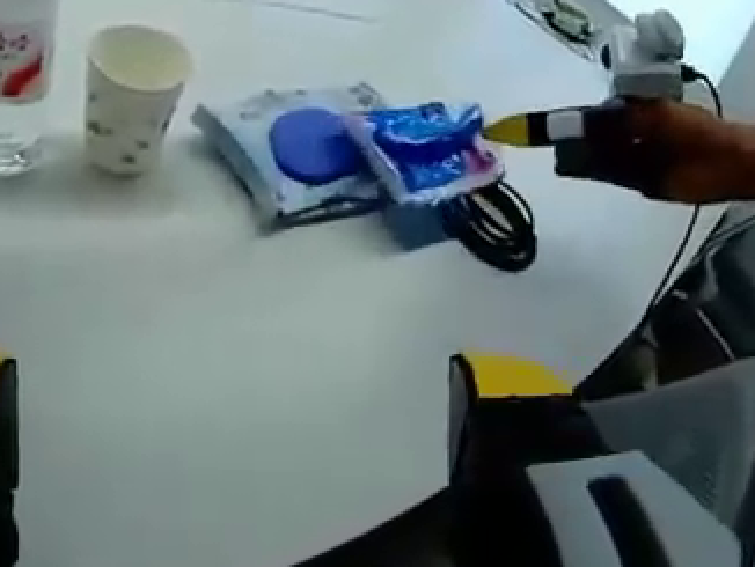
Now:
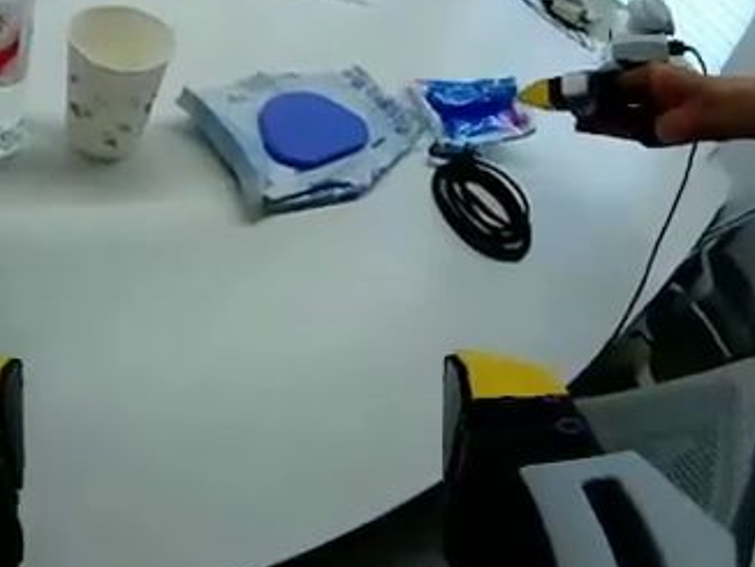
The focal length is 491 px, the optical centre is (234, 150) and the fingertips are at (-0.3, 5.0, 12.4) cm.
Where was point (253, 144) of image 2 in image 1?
[265, 160]
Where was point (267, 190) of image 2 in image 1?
[280, 205]
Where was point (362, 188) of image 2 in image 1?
[371, 202]
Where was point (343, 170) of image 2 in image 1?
[352, 185]
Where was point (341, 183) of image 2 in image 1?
[351, 198]
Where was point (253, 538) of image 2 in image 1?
[265, 543]
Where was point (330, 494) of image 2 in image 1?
[339, 500]
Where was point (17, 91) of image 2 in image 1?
[38, 109]
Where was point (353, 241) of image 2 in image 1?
[362, 254]
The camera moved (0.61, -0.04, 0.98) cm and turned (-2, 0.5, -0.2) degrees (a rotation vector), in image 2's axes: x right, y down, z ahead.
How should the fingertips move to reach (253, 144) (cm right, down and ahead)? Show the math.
Match in image 1: (265, 160)
Lens distortion: small
With the camera's turn undone = (265, 160) rotated by (2, -0.5, 0.2) degrees = (261, 143)
Shift in x = 261 - 253 = 8 px, too small to triangulate
Depth by eye ≈ 34.9 cm
Right of the camera = (x - centre x) * depth / focal length = (253 - 234) * 34.9 / 491 = 1.4 cm
Down from the camera = (y - centre y) * depth / focal length = (144 - 150) * 34.9 / 491 = -0.4 cm
Offset = (right, down, depth) - fingertips = (1.4, -0.4, 34.9) - (-0.3, 5.0, 12.4) = (1.7, -5.4, 22.5) cm
Between the fingers? no
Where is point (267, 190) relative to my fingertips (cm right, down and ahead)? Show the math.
Match in image 1: (280, 205)
Lens distortion: small
With the camera's turn undone = (280, 205) rotated by (2, -0.5, 0.2) degrees = (275, 188)
Shift in x = 275 - 267 = 8 px, too small to triangulate
Depth by eye ≈ 31.2 cm
Right of the camera = (x - centre x) * depth / focal length = (267 - 234) * 31.2 / 491 = 2.1 cm
Down from the camera = (y - centre y) * depth / focal length = (190 - 150) * 31.2 / 491 = 2.5 cm
Offset = (right, down, depth) - fingertips = (2.1, 2.5, 31.2) - (-0.3, 5.0, 12.4) = (2.4, -2.5, 18.8) cm
Between the fingers? no
